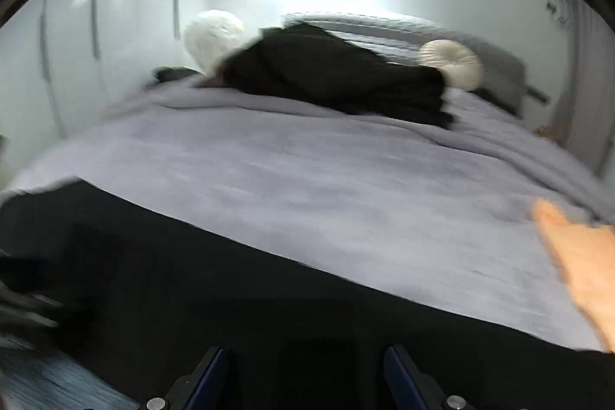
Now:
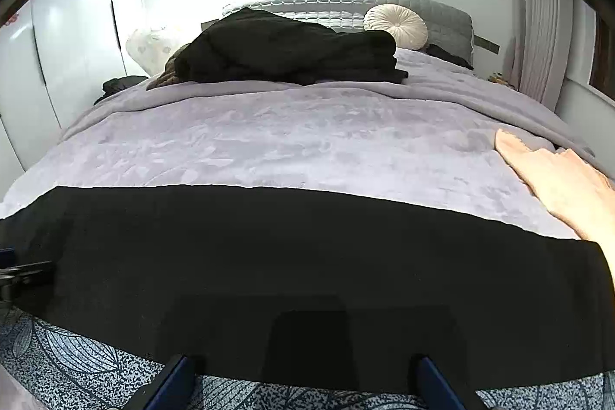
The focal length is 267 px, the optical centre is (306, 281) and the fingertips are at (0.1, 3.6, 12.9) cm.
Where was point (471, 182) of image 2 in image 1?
[500, 262]
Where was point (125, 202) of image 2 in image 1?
[130, 222]
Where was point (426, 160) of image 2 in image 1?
[459, 227]
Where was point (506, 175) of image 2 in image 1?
[538, 255]
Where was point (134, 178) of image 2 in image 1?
[151, 189]
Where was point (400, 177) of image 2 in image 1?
[428, 247]
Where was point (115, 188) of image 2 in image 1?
[125, 201]
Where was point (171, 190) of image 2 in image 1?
[178, 225]
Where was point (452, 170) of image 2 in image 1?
[484, 244]
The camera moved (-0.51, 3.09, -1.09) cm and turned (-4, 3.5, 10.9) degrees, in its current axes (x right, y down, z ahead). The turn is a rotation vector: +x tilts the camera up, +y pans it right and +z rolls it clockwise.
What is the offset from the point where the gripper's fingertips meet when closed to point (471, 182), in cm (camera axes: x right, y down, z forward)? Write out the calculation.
Same point in image 1: (500, 262)
Lens distortion: too large to triangulate
Depth by eye ≈ 19.0 cm
Right of the camera ≈ 14.5 cm
Down from the camera ≈ -8.7 cm
From the fingertips = (right, down, depth) − fingertips = (14.5, -8.7, 19.0) − (0.1, 3.6, 12.9) = (14.4, -12.3, 6.1) cm
Between the fingers? no
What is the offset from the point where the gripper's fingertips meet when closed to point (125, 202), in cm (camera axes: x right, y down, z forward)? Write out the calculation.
Same point in image 1: (130, 222)
Lens distortion: too large to triangulate
Depth by eye ≈ 17.3 cm
Right of the camera ≈ -14.6 cm
Down from the camera ≈ -6.4 cm
From the fingertips = (right, down, depth) − fingertips = (-14.6, -6.4, 17.3) − (0.1, 3.6, 12.9) = (-14.7, -10.0, 4.4) cm
Between the fingers? no
